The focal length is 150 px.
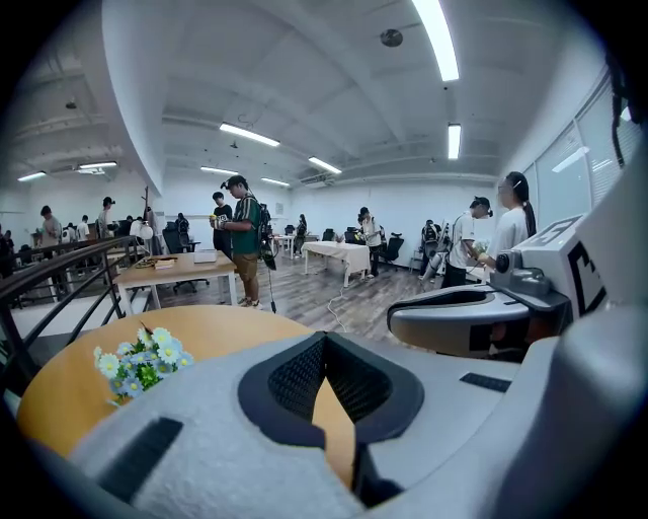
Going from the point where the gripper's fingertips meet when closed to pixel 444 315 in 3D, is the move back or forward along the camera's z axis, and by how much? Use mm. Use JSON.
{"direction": "back", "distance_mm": 29}

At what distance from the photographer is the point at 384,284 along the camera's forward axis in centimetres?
314.0

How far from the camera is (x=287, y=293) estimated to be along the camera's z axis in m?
2.501

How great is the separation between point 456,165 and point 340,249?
404.9 centimetres

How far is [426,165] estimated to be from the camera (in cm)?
351.5

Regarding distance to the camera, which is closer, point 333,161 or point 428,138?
point 428,138

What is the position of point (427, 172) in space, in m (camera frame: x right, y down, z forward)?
(2.877, -2.355, 3.464)

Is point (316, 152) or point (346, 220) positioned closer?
point (316, 152)

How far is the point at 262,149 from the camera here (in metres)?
3.923

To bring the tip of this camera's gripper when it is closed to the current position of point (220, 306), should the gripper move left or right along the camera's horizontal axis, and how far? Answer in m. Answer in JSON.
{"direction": "left", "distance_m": 0.466}

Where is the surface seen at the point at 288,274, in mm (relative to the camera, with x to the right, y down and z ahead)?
(-845, 392, 3511)

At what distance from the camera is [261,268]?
151.14 inches

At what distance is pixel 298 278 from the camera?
3290 mm

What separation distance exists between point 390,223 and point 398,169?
5.551ft

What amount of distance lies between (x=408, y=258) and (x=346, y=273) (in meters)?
2.673

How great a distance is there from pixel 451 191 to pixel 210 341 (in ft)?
18.036

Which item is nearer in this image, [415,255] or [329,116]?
[329,116]

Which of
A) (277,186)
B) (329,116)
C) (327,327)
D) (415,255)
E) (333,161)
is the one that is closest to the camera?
(327,327)

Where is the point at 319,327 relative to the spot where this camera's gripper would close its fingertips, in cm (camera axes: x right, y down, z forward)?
(-6.2, 75.2, 154.6)

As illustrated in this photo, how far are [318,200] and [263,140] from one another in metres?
3.954

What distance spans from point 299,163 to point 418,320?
6.091 meters

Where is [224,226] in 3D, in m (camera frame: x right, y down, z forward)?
(-1.032, -0.320, 1.405)

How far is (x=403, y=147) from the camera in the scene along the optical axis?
367.0 cm

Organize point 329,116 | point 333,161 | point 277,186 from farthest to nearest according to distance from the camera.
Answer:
point 277,186, point 333,161, point 329,116

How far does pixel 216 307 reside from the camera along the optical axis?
0.571 meters

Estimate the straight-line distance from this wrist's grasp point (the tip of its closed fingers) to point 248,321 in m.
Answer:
0.531

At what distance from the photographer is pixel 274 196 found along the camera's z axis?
21.200ft
